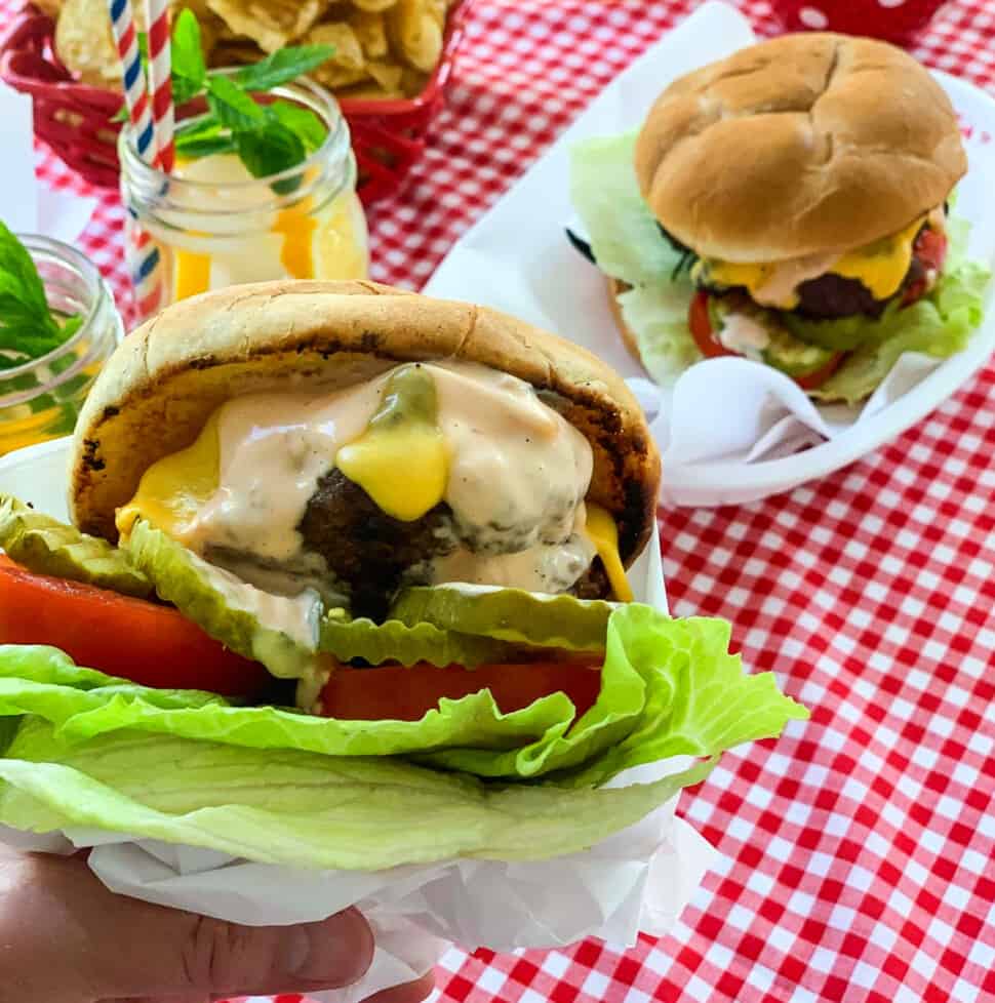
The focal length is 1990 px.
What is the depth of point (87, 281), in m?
0.54
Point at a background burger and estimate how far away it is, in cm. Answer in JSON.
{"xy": [788, 214], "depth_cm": 59.6}
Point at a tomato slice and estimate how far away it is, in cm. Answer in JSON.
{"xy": [452, 684], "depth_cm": 40.3}
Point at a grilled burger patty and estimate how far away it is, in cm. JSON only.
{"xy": [387, 545], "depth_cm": 41.1}
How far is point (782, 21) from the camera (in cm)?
76.1
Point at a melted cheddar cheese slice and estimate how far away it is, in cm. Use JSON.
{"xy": [849, 265], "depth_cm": 60.7}
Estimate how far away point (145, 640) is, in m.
0.40
